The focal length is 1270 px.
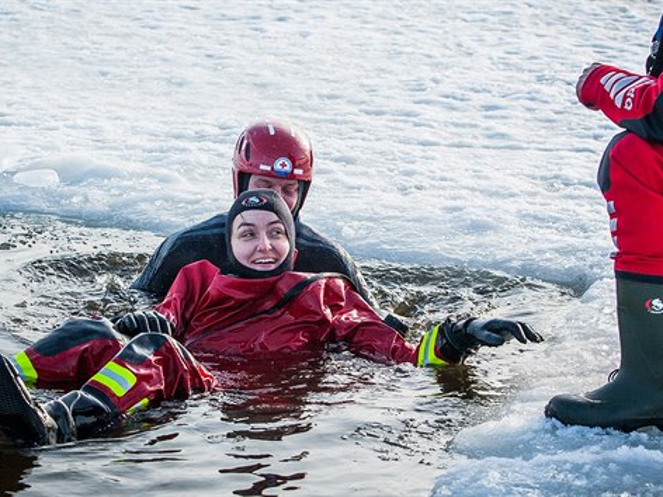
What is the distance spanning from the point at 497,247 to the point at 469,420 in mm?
3234

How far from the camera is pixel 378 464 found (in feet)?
13.7

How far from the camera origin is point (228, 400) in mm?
4982

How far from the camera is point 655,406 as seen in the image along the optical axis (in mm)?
4337

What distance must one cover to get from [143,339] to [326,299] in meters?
1.50

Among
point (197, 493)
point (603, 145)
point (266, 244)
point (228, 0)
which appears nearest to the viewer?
point (197, 493)

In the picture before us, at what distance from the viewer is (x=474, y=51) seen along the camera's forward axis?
1512 cm

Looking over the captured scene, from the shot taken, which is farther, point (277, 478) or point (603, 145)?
point (603, 145)

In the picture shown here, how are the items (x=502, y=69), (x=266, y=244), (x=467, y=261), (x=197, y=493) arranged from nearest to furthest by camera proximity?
(x=197, y=493) < (x=266, y=244) < (x=467, y=261) < (x=502, y=69)

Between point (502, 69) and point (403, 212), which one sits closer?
point (403, 212)

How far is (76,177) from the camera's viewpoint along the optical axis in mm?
9581

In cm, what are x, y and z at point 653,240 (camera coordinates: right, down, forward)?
(108, -3, 426)

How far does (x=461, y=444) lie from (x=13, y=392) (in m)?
1.51

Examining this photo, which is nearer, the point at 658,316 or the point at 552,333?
the point at 658,316

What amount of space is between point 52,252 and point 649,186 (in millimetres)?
4441

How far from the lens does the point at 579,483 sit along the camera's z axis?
392 centimetres

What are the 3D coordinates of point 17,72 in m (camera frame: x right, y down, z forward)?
(-3.37, -1.89, 13.73)

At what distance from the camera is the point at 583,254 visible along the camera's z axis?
7.58 meters

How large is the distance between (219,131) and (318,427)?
6937 millimetres

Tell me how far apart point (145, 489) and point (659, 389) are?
1765 mm

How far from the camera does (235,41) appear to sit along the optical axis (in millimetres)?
15626

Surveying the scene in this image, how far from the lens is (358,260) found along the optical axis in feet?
25.9

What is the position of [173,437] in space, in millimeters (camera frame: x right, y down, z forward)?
(-551, 659, 4453)
